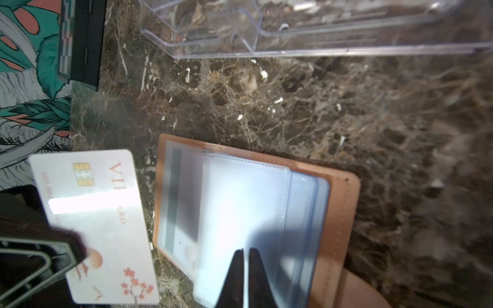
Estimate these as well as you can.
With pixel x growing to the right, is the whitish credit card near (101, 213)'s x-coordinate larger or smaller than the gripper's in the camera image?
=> smaller
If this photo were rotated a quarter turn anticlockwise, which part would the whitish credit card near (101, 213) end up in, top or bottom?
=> bottom
